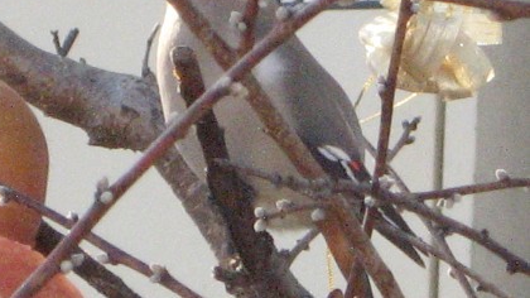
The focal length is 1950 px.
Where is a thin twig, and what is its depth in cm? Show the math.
Position in the image: (148, 52)
Edge pixels: (143, 77), (155, 24)
Size in the image = sqrt((155 - 143)**2 + (77 - 24)**2) = 54 px
True size ~ 2.3 cm
Depth = focal length * true size / size in the image = 1950 * 2.3 / 54 = 83.1 cm
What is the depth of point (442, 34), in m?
0.81
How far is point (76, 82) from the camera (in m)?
0.76
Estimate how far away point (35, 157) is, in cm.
68.5
